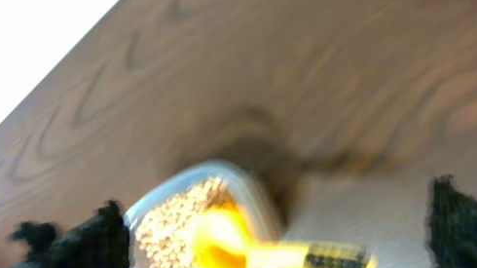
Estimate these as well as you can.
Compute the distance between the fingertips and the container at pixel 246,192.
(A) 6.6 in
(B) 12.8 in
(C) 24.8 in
A
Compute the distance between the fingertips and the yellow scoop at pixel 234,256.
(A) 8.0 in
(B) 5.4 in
A
